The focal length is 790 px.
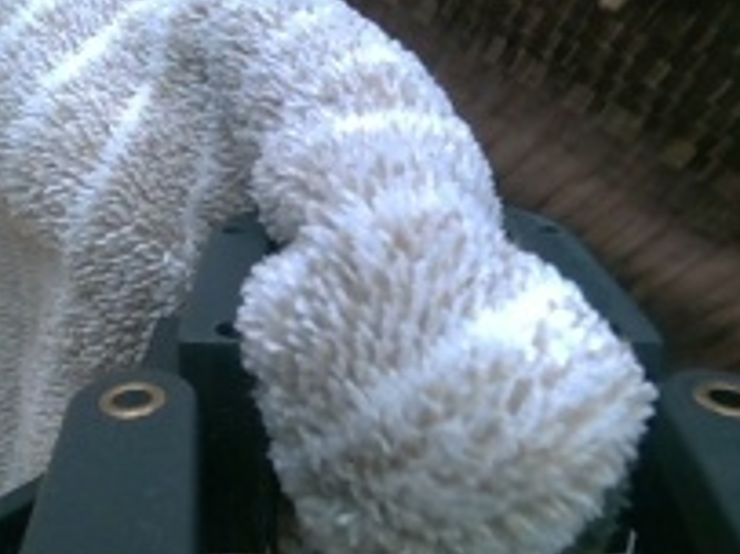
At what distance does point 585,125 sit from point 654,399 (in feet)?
1.040

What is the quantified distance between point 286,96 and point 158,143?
0.080ft

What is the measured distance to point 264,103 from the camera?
96mm

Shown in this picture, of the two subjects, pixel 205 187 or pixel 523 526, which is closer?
pixel 523 526

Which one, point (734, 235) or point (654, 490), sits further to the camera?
point (734, 235)

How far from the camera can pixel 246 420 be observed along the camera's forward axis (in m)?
0.079

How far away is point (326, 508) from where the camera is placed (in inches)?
2.90

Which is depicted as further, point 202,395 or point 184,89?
point 184,89

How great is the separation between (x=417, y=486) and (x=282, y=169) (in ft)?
0.121

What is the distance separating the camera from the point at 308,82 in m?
0.093

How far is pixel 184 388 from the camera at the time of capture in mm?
73

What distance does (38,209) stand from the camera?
0.362ft

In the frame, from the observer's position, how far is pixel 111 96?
0.363 feet

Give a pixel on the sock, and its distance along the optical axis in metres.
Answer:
(297, 267), 0.079 metres

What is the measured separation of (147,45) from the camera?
113mm

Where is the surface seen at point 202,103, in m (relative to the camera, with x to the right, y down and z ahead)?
(-0.024, -0.024, 0.109)

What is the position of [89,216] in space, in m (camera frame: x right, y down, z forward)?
(-0.039, -0.008, 0.107)
